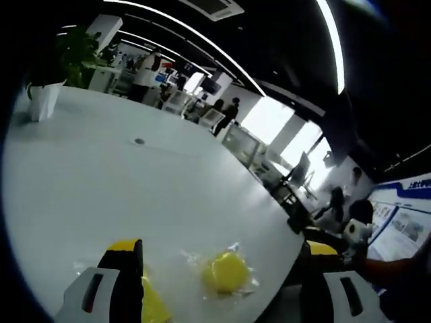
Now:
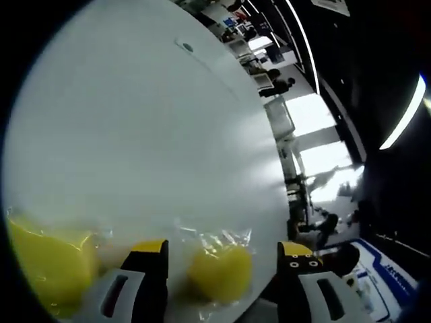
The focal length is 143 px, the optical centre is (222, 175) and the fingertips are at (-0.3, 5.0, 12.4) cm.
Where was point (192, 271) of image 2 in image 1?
[202, 277]
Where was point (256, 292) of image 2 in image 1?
[276, 282]
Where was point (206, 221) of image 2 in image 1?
[204, 245]
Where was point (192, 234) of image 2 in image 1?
[196, 255]
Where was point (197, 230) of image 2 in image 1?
[201, 252]
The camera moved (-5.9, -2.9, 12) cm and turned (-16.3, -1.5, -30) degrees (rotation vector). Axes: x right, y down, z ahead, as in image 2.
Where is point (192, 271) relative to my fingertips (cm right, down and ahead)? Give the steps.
In image 1: (202, 277)
Lens distortion: noticeable, but triangulation still works here
With the camera's turn undone = (202, 277) rotated by (16.3, 1.5, 30) degrees = (176, 207)
Shift in y = 207 − 271 = -64 px
Pixels from centre = 207 − 175 = 32 px
Depth = (focal length × move down − pixels from centre × move ahead) / shift = (143 × (-2.9) − 32 × 12) / (-64) = (-414.7 − 384) / (-64) = -798.7 / (-64) = 12.5 cm
Right of the camera ≈ -3.2 cm
Down from the camera ≈ 10.2 cm
Offset = (right, down, depth) − fingertips = (-3.2, 10.2, 12.5) − (-0.3, 5.0, 12.4) = (-2.9, 5.2, 0.1) cm
If I closed now, would that point be between the fingertips? no
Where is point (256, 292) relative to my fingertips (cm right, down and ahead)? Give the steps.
In image 1: (276, 282)
Lens distortion: noticeable, but triangulation still works here
With the camera's turn undone = (276, 282) rotated by (16.3, 1.5, 30) degrees = (229, 241)
Shift in y = 241 − 292 = -51 px
Pixels from centre = 241 − 175 = 66 px
Depth = (focal length × move down − pixels from centre × move ahead) / shift = (143 × (-2.9) − 66 × 12) / (-51) = (-414.7 − 792) / (-51) = -1206.7 / (-51) = 23.7 cm
Right of the camera ≈ 7.6 cm
Down from the camera ≈ 26.5 cm
Offset = (right, down, depth) − fingertips = (7.6, 26.5, 23.7) − (-0.3, 5.0, 12.4) = (7.9, 21.5, 11.3) cm
If I closed now, would that point be between the fingertips? no
